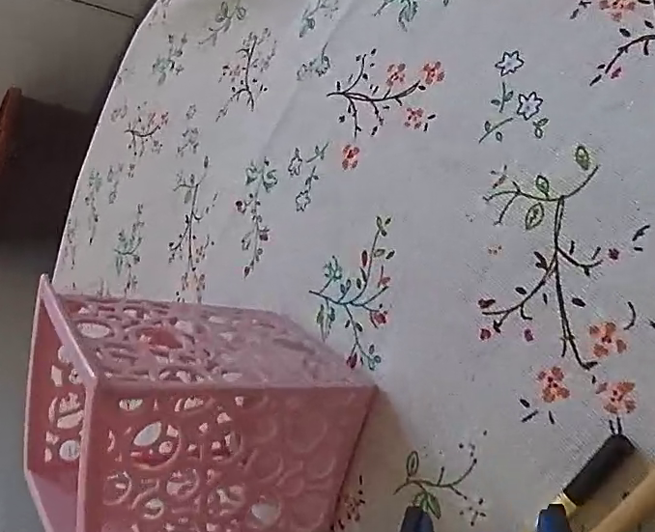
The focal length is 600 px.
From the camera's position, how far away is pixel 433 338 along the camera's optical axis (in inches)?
7.34

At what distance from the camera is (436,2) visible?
8.31 inches

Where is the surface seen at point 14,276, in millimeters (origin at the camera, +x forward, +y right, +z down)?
(966, -569, -9)

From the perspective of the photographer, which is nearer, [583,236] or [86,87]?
[583,236]

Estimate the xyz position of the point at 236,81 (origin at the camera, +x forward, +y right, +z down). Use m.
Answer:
(0.317, -0.054, -0.102)

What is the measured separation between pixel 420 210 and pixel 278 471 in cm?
9.8

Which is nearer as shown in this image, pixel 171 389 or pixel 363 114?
pixel 171 389

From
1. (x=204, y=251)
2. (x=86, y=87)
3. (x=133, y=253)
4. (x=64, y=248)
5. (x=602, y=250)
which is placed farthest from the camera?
(x=86, y=87)

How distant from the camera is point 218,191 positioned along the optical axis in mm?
306

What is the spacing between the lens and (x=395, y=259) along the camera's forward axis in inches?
8.01

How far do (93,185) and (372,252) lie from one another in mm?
306

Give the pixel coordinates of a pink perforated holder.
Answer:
[177,442]

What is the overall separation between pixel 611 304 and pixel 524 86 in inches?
2.98

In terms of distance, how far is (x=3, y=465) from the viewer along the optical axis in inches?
27.25

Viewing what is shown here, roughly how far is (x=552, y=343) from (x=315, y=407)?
0.077 m

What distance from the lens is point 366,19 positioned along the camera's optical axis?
0.240 m

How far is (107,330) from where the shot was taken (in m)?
0.177

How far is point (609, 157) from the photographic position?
0.489 ft
